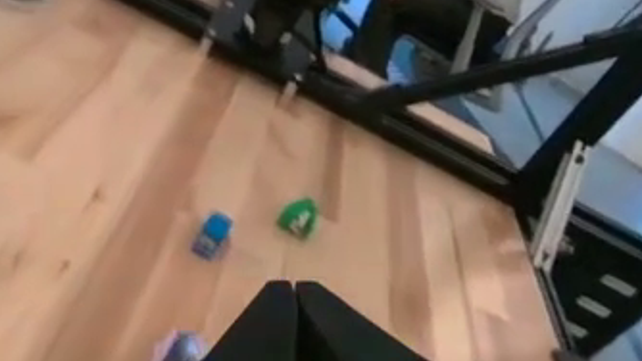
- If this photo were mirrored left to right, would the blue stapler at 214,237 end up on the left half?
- no
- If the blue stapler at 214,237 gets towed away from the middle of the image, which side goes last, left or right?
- right
